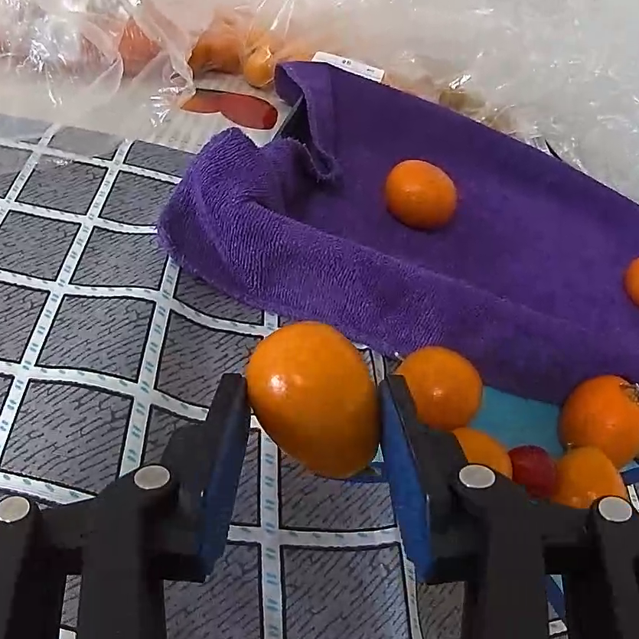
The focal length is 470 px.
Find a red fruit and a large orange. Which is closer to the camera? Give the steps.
Red fruit: pixel (534, 471), depth ≈ 14.1 cm
Large orange: pixel (309, 380), depth ≈ 10.4 cm
Comparison: 10.4 < 14.1
Answer: large orange
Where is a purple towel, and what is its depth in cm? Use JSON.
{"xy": [288, 225], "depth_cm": 16.5}
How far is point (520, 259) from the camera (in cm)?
26.0
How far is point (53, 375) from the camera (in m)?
0.133
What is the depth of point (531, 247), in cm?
27.7
